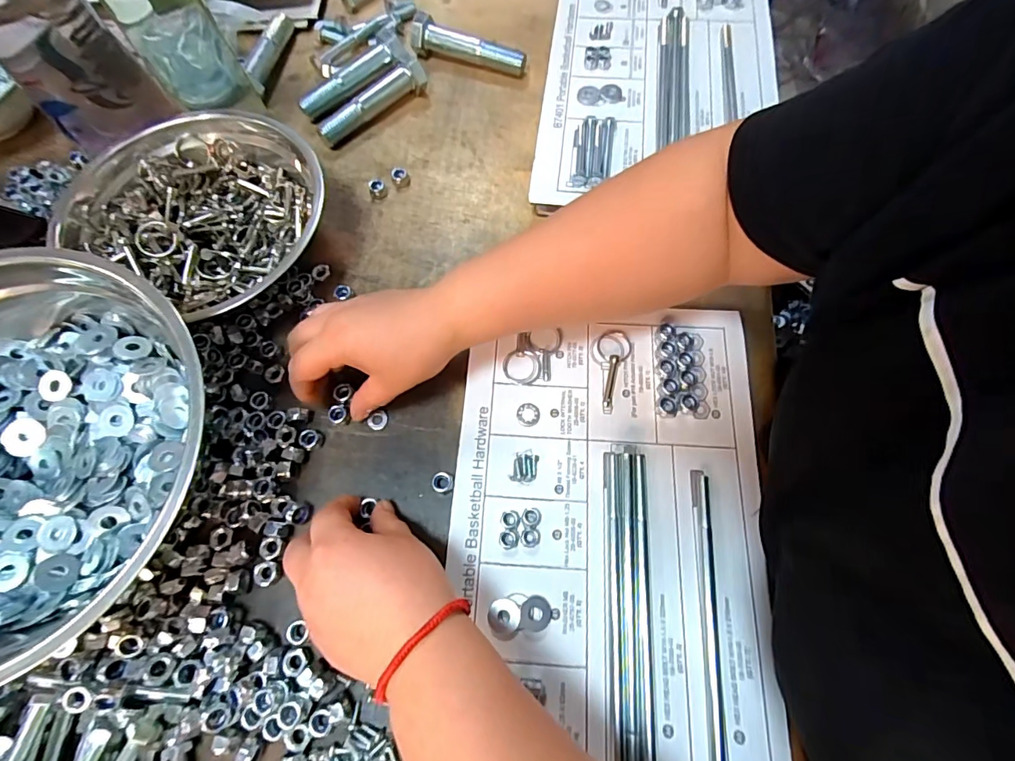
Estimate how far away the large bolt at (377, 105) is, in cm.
48.8
